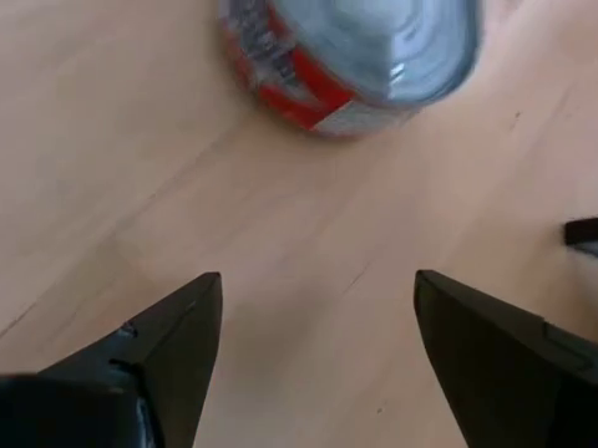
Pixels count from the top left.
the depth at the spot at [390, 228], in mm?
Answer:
Looks like 152 mm.
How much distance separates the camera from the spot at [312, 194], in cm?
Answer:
It's 14.0 cm away.
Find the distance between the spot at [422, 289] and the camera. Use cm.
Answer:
Roughly 10.2 cm from the viewpoint.
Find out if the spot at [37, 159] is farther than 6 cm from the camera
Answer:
Yes
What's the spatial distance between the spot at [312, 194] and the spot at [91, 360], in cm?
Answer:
~9.3 cm
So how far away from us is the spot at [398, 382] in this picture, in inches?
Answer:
About 5.7 in.
